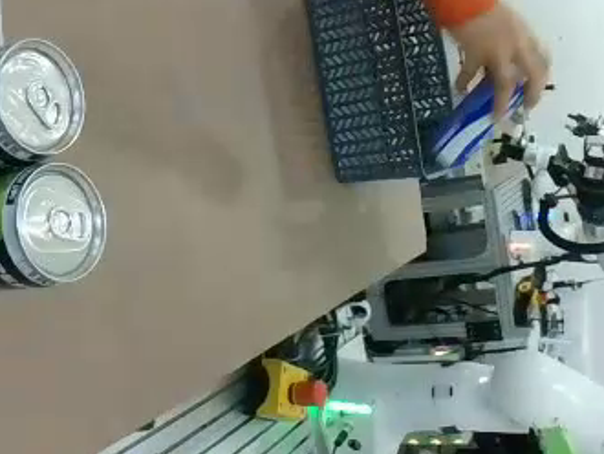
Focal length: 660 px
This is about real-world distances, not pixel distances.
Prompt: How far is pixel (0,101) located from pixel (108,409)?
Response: Taking depth into account, pixel (0,101) and pixel (108,409) are 301 millimeters apart.

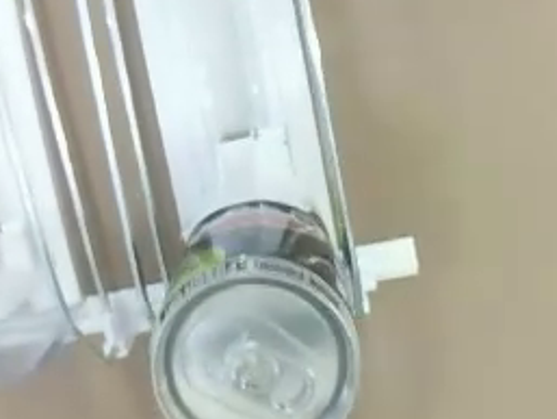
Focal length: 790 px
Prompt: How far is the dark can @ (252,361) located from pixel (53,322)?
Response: Taking depth into account, the dark can @ (252,361) and pixel (53,322) are 165 millimeters apart.

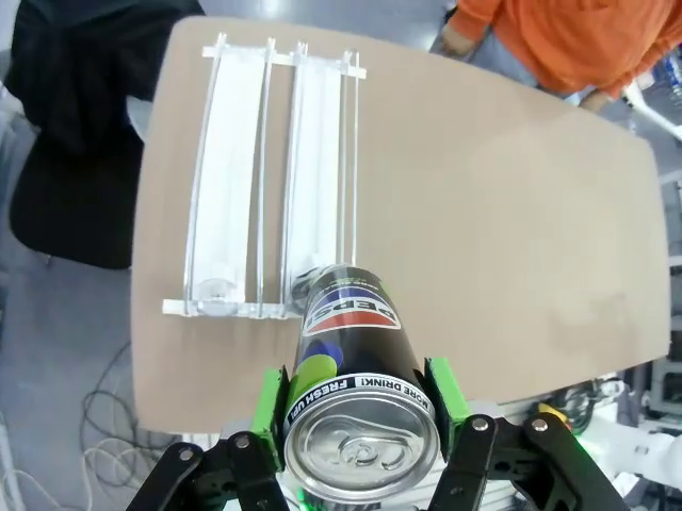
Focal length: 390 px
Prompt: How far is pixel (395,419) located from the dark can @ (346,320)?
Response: Taking depth into account, pixel (395,419) and the dark can @ (346,320) are 50 millimeters apart.

